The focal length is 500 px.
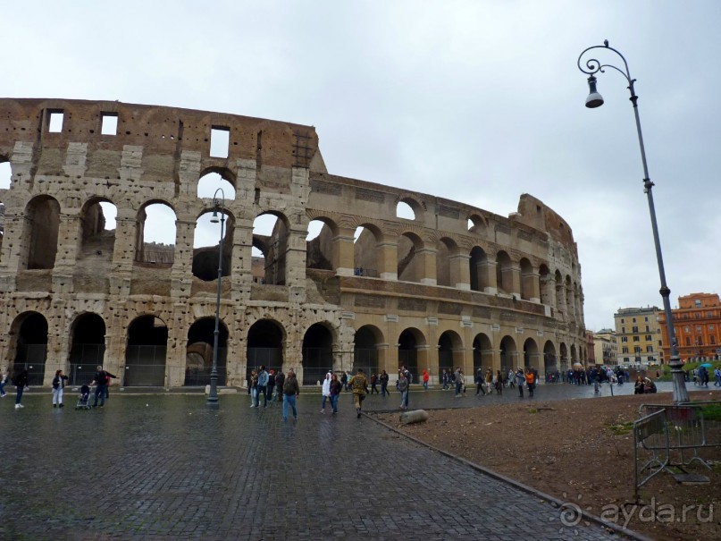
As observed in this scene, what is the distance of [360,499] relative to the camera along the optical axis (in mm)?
5672

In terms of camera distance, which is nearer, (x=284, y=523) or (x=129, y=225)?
(x=284, y=523)

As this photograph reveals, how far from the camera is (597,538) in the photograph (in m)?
4.48

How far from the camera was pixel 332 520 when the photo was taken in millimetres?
4906

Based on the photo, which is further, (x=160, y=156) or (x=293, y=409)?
(x=160, y=156)

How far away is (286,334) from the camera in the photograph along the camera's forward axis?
25.8 m

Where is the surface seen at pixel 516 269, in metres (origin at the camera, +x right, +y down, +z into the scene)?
(10.96, -0.06, 35.09)

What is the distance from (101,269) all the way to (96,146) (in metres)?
6.39

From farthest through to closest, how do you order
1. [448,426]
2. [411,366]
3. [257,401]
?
1. [411,366]
2. [257,401]
3. [448,426]

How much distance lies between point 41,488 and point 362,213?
23748 mm

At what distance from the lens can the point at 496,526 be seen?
4.79 m

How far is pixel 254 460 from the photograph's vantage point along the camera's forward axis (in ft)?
25.6

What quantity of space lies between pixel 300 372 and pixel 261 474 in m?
19.4

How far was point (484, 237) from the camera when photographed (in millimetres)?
33344

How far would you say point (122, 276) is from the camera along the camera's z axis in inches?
952

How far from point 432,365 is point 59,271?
2013 cm

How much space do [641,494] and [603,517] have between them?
1006 millimetres

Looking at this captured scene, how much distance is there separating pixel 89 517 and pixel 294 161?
80.3 ft

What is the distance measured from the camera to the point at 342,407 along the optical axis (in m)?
17.2

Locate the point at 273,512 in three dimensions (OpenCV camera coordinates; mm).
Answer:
(-885, 2472, 5113)

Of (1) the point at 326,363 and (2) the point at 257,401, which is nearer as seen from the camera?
(2) the point at 257,401

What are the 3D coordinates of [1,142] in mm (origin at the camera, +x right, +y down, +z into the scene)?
(-17986, -6398, 25078)

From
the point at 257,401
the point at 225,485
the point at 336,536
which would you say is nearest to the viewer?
the point at 336,536
